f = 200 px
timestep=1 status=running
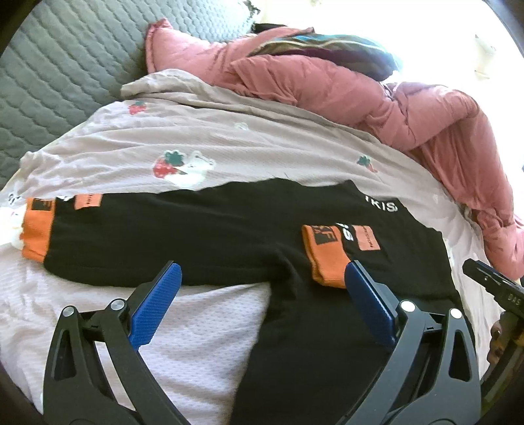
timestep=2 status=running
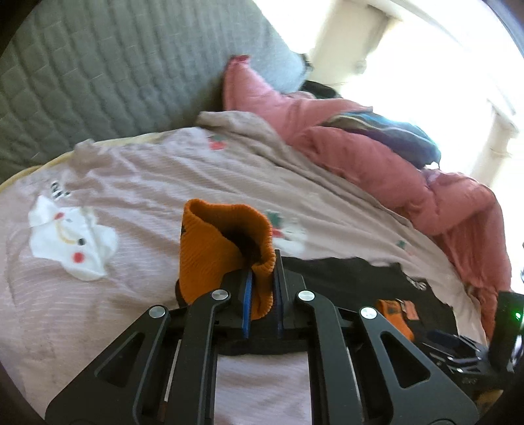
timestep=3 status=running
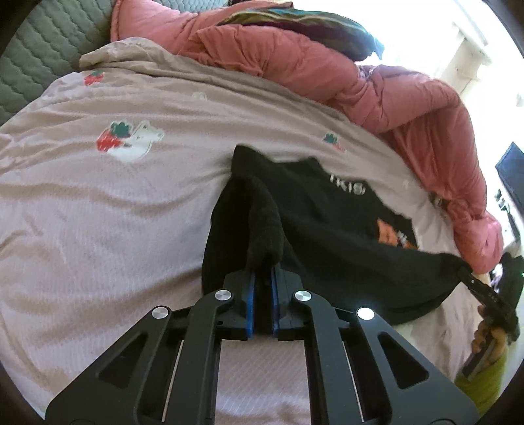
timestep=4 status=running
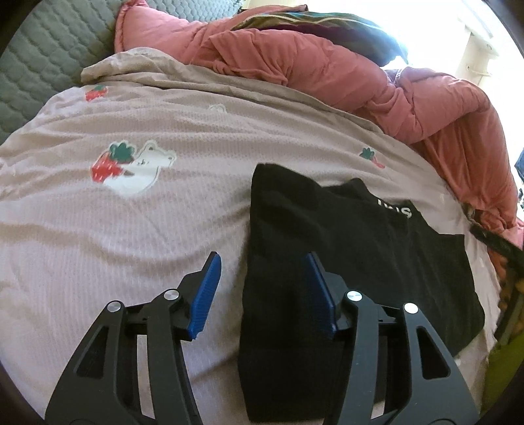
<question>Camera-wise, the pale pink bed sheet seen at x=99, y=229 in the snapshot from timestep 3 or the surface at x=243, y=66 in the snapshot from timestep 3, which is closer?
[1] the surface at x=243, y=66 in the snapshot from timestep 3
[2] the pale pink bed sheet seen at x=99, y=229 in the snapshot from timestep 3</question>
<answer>2</answer>
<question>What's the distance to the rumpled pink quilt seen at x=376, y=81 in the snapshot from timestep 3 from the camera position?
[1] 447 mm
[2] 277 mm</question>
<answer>1</answer>
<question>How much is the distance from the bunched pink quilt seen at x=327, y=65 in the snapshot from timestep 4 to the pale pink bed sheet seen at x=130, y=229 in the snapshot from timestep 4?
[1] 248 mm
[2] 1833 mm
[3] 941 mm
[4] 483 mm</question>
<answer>4</answer>
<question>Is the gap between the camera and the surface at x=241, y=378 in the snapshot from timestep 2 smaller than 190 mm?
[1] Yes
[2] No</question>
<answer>1</answer>
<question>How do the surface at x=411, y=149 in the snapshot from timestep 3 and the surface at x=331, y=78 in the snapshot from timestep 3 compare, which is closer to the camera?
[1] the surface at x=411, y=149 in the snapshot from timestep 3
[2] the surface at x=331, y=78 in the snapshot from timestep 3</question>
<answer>2</answer>
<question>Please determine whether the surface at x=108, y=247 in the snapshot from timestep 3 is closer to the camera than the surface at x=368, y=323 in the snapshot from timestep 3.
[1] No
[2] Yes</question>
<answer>1</answer>
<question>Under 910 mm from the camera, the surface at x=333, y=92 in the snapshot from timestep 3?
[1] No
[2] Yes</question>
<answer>2</answer>
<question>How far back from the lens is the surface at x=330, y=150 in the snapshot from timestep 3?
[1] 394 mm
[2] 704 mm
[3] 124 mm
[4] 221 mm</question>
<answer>1</answer>
